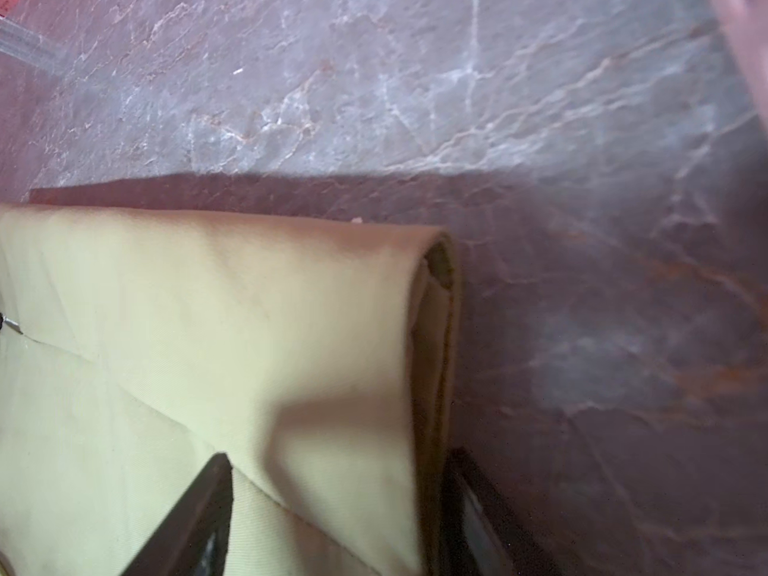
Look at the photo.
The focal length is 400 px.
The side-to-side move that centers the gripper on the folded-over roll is 3.3 inches to the left.
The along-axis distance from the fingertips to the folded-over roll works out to 2.8 inches.
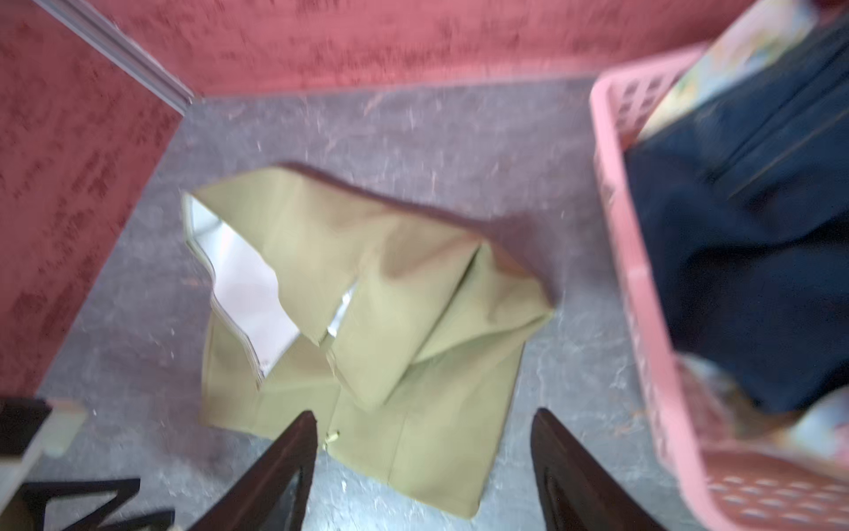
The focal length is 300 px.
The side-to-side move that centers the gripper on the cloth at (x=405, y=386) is 0.6 inches to the left.
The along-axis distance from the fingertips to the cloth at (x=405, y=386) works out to 5.3 inches.
